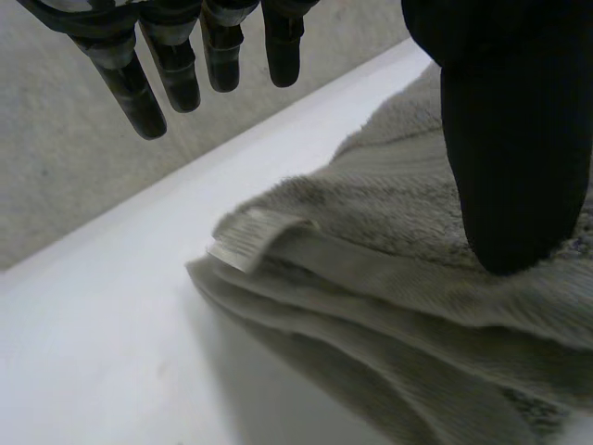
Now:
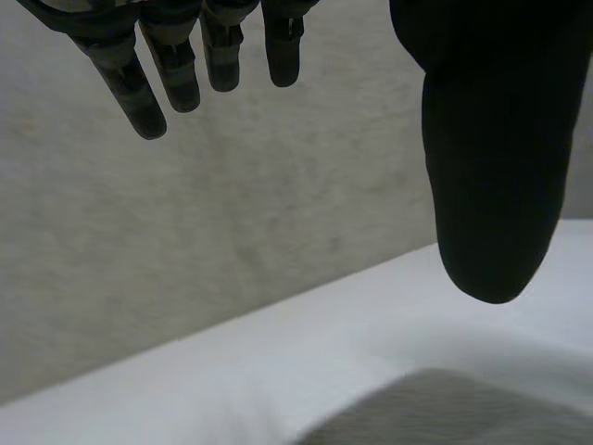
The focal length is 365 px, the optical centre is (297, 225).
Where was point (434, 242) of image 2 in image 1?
[369, 59]
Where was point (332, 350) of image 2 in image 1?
[272, 155]
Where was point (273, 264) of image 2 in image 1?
[206, 106]
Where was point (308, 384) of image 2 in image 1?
[250, 181]
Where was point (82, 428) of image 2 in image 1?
[48, 277]
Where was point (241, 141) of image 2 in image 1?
out of view
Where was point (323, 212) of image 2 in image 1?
[247, 40]
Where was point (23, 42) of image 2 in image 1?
out of view
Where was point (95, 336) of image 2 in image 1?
[39, 210]
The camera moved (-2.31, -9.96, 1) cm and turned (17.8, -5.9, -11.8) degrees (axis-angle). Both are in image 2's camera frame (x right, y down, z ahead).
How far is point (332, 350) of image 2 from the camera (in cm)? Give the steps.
In image 1: (272, 155)
Lens distortion: small
Without the rotation = (272, 155) rotated by (-17.8, 5.9, 11.8) degrees = (313, 269)
Parallax in y = 269 − 350 = -81 px
Pixels from centre = 269 − 225 = 44 px
Depth = (focal length × move down − pixels from centre × move ahead) / parallax = (365 × (-9.96) − 44 × 1) / (-81) = (-3635.4 − 44) / (-81) = -3679.4 / (-81) = 45.4 cm
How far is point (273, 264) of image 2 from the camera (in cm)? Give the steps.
In image 1: (206, 106)
Lens distortion: small
Without the rotation = (206, 106) rotated by (-17.8, 5.9, 11.8) degrees = (262, 213)
Parallax in y = 213 − 264 = -51 px
Pixels from centre = 213 − 225 = -12 px
Depth = (focal length × move down − pixels from centre × move ahead) / parallax = (365 × (-9.96) − (-12) × 1) / (-51) = (-3635.4 − (-12)) / (-51) = -3623.4 / (-51) = 71.0 cm
